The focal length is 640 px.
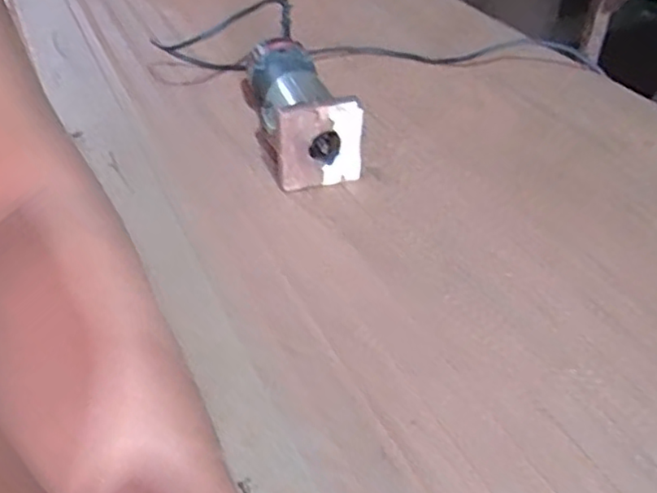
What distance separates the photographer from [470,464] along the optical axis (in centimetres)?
41.7

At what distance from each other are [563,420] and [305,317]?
19.9 cm

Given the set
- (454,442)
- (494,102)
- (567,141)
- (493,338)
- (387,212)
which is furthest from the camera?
(494,102)

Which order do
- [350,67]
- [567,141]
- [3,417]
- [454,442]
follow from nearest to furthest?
[3,417] → [454,442] → [567,141] → [350,67]

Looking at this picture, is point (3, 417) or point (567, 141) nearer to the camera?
point (3, 417)

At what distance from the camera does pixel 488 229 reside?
0.60m

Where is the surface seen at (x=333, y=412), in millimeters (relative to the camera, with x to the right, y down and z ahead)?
(3, 115, 443)

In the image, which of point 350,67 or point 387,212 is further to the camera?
point 350,67

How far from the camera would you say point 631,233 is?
1.974 ft

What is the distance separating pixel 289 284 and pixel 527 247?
21.5cm

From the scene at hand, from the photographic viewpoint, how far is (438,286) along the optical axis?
1.788 ft

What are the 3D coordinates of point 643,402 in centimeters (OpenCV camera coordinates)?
(21.5, 10.7, 45.3)

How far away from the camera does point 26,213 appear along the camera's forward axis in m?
0.27

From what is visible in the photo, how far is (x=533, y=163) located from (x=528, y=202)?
0.07m

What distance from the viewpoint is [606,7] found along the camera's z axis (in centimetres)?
197.6

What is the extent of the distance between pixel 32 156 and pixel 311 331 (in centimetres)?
27.9

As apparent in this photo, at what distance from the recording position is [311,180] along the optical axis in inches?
24.74

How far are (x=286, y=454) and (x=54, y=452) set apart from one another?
0.565ft

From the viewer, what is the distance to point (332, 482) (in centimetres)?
40.1

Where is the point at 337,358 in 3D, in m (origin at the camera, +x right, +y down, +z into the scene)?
(0.006, 0.084, 0.483)

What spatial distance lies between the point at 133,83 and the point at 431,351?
553 millimetres

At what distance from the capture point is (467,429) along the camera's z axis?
43.7 cm

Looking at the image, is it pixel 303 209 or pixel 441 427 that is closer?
pixel 441 427
